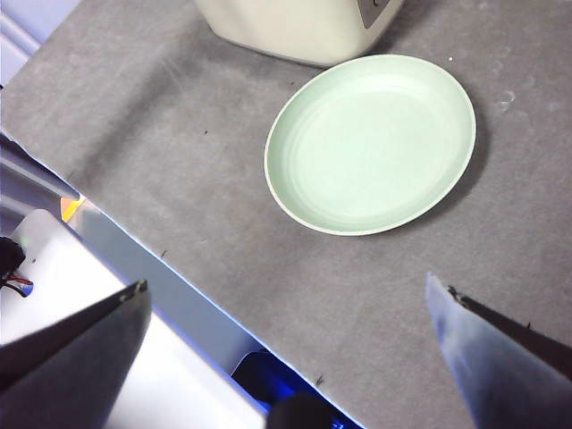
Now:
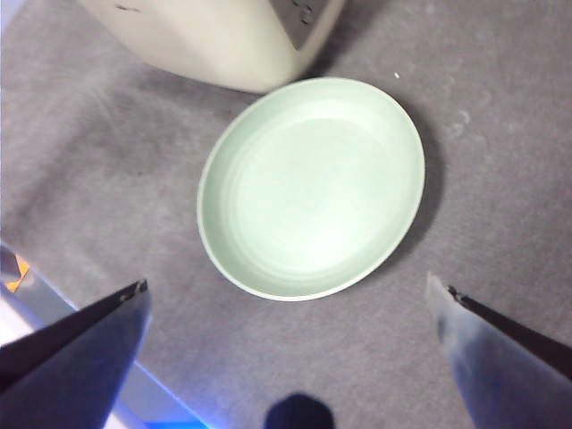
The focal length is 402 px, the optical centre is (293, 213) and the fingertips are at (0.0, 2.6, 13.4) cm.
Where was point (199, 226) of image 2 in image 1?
[266, 173]
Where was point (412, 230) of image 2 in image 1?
[458, 186]
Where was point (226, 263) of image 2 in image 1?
[288, 204]
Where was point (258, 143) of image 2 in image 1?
[321, 108]
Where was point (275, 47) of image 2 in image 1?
[346, 25]
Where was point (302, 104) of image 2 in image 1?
[364, 77]
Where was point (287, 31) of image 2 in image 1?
[360, 10]
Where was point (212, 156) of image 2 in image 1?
[278, 117]
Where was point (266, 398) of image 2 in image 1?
[316, 319]
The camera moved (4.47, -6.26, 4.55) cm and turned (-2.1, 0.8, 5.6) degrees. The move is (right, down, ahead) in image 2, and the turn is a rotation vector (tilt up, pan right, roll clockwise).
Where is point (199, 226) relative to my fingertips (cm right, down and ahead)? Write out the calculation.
Match in image 1: (266, 173)
Lens distortion: small
Without the rotation = (266, 173) rotated by (2.1, -0.8, -5.6) degrees = (256, 161)
Shift in y = 161 - 226 = -65 px
Pixels from centre = 161 - 213 = -52 px
Depth = (focal length * move down - pixels from centre * move ahead) / shift = (402 * (-6.26) - (-52) * 4.55) / (-65) = (-2516.52 - (-236.6)) / (-65) = -2279.92 / (-65) = 35.1 cm
Right of the camera = (x - centre x) * depth / focal length = (199 - 293) * 35.1 / 402 = -8.2 cm
Down from the camera = (y - centre y) * depth / focal length = (226 - 213) * 35.1 / 402 = 1.1 cm
Offset = (right, down, depth) - fingertips = (-8.2, 1.1, 35.1) - (0.0, 2.6, 13.4) = (-8.2, -1.5, 21.7) cm
Would closing now pinch that exact spot? no
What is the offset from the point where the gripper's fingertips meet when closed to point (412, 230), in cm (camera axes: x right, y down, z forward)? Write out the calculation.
Match in image 1: (458, 186)
Lens distortion: small
Without the rotation = (458, 186) rotated by (2.1, -0.8, -5.6) degrees = (448, 156)
Shift in y = 156 - 230 = -74 px
Pixels from centre = 156 - 213 = -57 px
Depth = (focal length * move down - pixels from centre * move ahead) / shift = (402 * (-6.26) - (-57) * 4.55) / (-74) = (-2516.52 - (-259.35)) / (-74) = -2257.17 / (-74) = 30.5 cm
Right of the camera = (x - centre x) * depth / focal length = (412 - 293) * 30.5 / 402 = 9.0 cm
Down from the camera = (y - centre y) * depth / focal length = (230 - 213) * 30.5 / 402 = 1.3 cm
Offset = (right, down, depth) - fingertips = (9.0, 1.3, 30.5) - (0.0, 2.6, 13.4) = (9.0, -1.3, 17.1) cm
Would closing now pinch that exact spot? no
